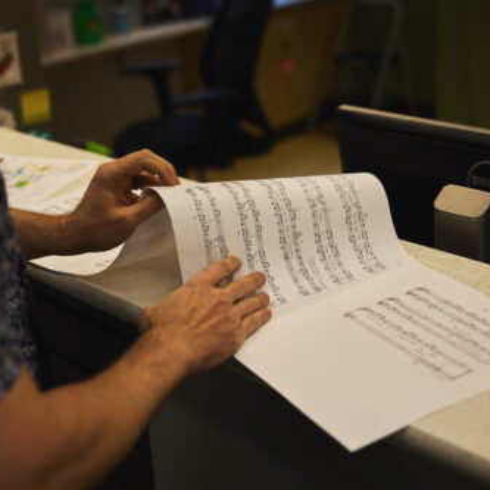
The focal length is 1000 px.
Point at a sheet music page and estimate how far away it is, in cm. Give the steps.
Pixel: (287, 230)
Opposite edges: (172, 224), (396, 239)
Size in pixels = sqrt((396 - 172)^2 + (239 - 224)^2) = 225 px
Physical size: about 26.6 cm
Distance = focal length * physical size / size in pixels = 1000 * 26.6 / 225 = 118.2 cm
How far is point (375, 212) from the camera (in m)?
1.225
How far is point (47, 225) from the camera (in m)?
1.295
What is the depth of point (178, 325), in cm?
108.6
